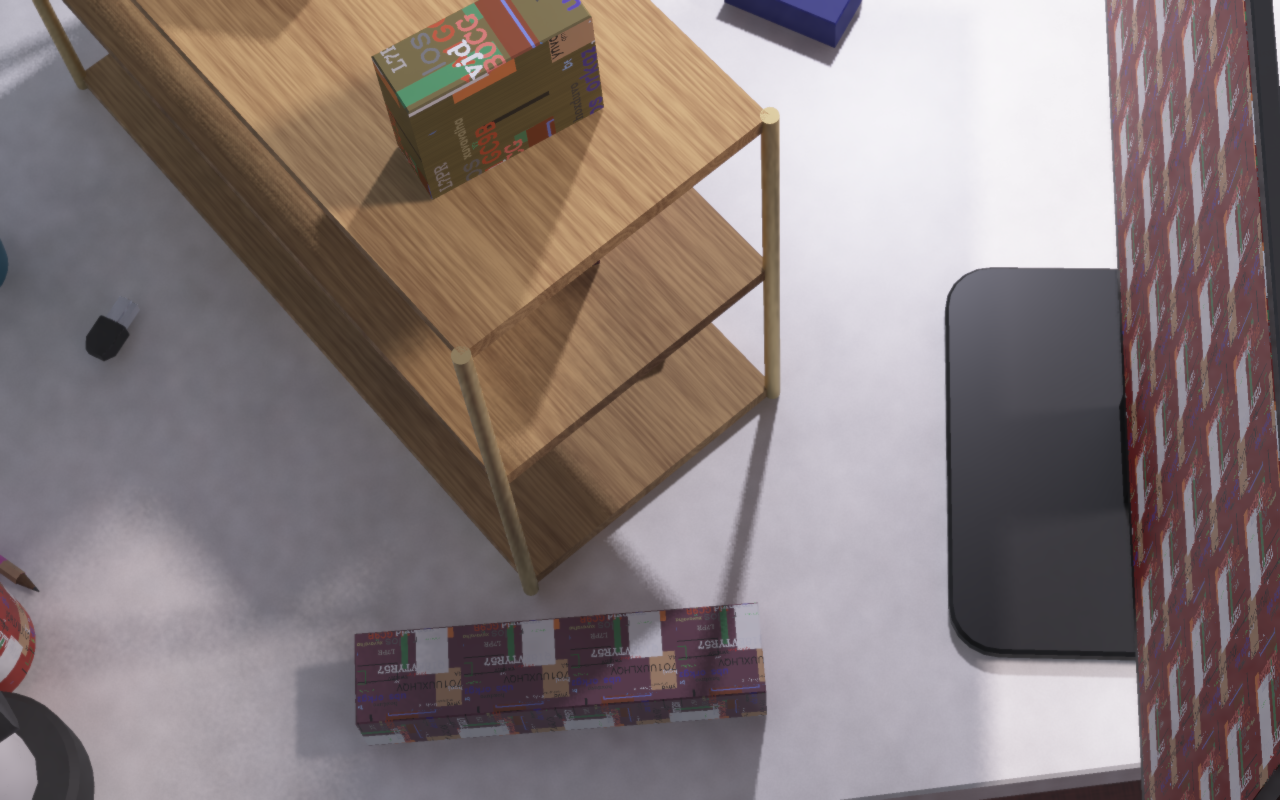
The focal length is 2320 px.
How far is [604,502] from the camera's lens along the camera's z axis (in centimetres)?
121.8

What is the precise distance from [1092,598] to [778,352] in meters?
0.203

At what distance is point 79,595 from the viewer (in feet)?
4.016

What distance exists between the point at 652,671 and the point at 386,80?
1.190ft

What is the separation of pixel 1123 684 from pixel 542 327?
0.348 m

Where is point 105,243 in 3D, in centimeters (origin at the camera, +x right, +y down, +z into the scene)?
(-30.2, -8.8, 130.9)

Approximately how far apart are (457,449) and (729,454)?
0.476 ft

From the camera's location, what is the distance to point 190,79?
1.174 meters

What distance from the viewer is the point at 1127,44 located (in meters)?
1.141

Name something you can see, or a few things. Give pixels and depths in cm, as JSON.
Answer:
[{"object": "plug", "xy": [111, 330], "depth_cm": 127.4}, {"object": "monitor", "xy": [1180, 413], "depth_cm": 96.6}]

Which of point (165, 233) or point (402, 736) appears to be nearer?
point (402, 736)

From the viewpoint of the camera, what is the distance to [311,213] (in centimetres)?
113.8

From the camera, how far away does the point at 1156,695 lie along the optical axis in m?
1.019

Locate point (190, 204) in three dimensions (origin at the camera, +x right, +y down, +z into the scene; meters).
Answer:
(-0.255, -0.111, 1.316)

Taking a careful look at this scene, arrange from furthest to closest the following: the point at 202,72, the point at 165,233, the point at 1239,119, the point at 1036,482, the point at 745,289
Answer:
the point at 165,233
the point at 1036,482
the point at 745,289
the point at 202,72
the point at 1239,119

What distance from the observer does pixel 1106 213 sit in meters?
1.281

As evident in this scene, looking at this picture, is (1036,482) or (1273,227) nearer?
(1273,227)

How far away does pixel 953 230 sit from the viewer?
1282 millimetres
